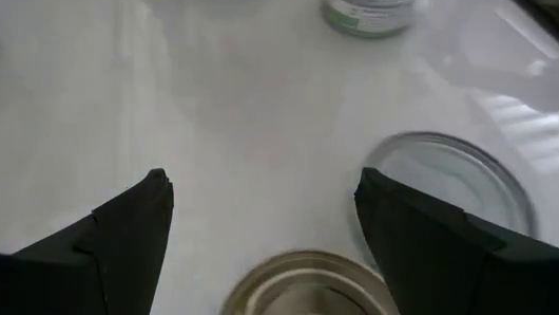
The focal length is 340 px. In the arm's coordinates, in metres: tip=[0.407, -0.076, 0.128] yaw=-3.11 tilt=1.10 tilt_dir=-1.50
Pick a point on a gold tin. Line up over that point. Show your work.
Gold tin: at (307, 289)
Going straight down, the gripper lands at: (266, 264)
Gap right in the picture ≈ 0.018 m
Gap up in the picture ≈ -0.010 m
Picture right, in the arm's axes = (cos(yaw), sin(yaw)) = (cos(-3.11), sin(-3.11)) = (-1.000, -0.032)
Picture up, in the arm's axes = (-sin(yaw), cos(yaw)) = (0.032, -1.000)
Move = gap right × picture right + gap up × picture up = 0.018 × (-1.000, -0.032) + (-0.010) × (0.032, -1.000) = (-0.018, 0.009) m
Goal = tip + move = (0.407, -0.076) + (-0.018, 0.009) = (0.389, -0.067) m
Distance to move = √((-0.018)² + 0.009²) = 0.02012 m
Lined up before the move (within 0.02 m)? 0.02012 ≥ 0.02, so no
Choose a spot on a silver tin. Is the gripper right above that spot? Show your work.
Silver tin: at (449, 183)
Going straight down, the gripper lands at: (266, 264)
Gap right in the picture ≈ 0.102 m
Gap up in the picture ≈ 0.043 m
Picture right, in the arm's axes = (cos(yaw), sin(yaw)) = (cos(-3.11), sin(-3.11)) = (-1.000, -0.032)
Picture up, in the arm's axes = (-sin(yaw), cos(yaw)) = (0.032, -1.000)
Move = gap right × picture right + gap up × picture up = 0.102 × (-1.000, -0.032) + 0.043 × (0.032, -1.000) = (-0.101, -0.046) m
Goal = tip + move = (0.407, -0.076) + (-0.101, -0.046) = (0.306, -0.122) m
Distance to move = √((-0.101)² + (-0.046)²) = 0.111 m
Lined up (within 0.02 m)? 0.111 ≥ 0.02, so no
